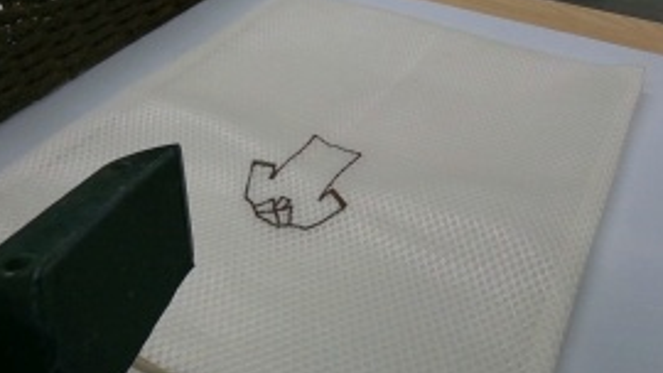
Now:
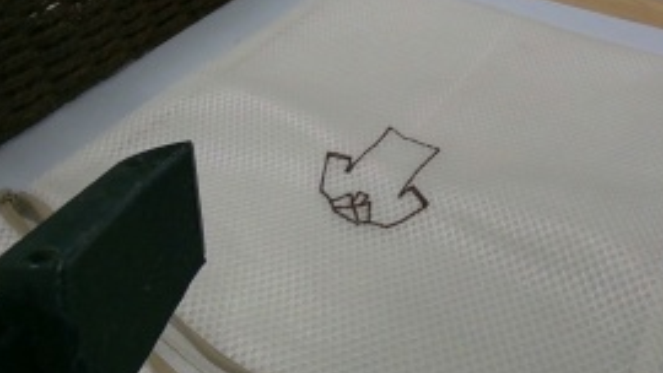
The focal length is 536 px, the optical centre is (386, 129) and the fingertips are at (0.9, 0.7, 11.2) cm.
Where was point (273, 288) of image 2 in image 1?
[193, 291]
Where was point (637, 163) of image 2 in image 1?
[546, 159]
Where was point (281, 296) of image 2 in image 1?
[200, 298]
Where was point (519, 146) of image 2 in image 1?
[436, 148]
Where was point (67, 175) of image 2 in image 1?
out of view
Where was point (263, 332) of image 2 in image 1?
[180, 332]
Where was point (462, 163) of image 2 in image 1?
[381, 166]
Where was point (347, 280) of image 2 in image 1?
[265, 280]
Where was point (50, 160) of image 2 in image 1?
out of view
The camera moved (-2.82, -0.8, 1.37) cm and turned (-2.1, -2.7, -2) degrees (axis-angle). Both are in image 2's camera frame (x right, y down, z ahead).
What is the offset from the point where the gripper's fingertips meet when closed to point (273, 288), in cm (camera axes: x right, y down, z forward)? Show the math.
Match in image 1: (193, 291)
Lens distortion: small
Without the rotation = (193, 291) rotated by (2.1, 2.7, 2) degrees = (218, 261)
Shift in x = 218 - 273 = -55 px
Pixels from centre = 218 - 386 = -168 px
Depth = (focal length * move right - pixels from centre * move ahead) / shift = (536 * (-2.82) - (-168) * 1.37) / (-55) = (-1511.52 - (-230.16)) / (-55) = -1281.36 / (-55) = 23.3 cm
Right of the camera = (x - centre x) * depth / focal length = (273 - 386) * 23.3 / 536 = -4.9 cm
Down from the camera = (y - centre y) * depth / focal length = (288 - 129) * 23.3 / 536 = 6.9 cm
Offset = (right, down, depth) - fingertips = (-4.9, 6.9, 23.3) - (0.9, 0.7, 11.2) = (-5.8, 6.2, 12.1) cm
If I closed now, would that point be between the fingertips? no
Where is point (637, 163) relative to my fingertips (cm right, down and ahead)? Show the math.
Match in image 1: (546, 159)
Lens distortion: small
Without the rotation = (546, 159) rotated by (2.1, 2.7, 2) degrees = (573, 146)
Shift in x = 573 - 637 = -64 px
Pixels from centre = 573 - 386 = 187 px
Depth = (focal length * move right - pixels from centre * move ahead) / shift = (536 * (-2.82) - 187 * 1.37) / (-64) = (-1511.52 - 256.19) / (-64) = -1767.71 / (-64) = 27.6 cm
Right of the camera = (x - centre x) * depth / focal length = (637 - 386) * 27.6 / 536 = 12.9 cm
Down from the camera = (y - centre y) * depth / focal length = (163 - 129) * 27.6 / 536 = 1.8 cm
Offset = (right, down, depth) - fingertips = (12.9, 1.8, 27.6) - (0.9, 0.7, 11.2) = (12.0, 1.1, 16.4) cm
If I closed now, would that point be between the fingertips? no
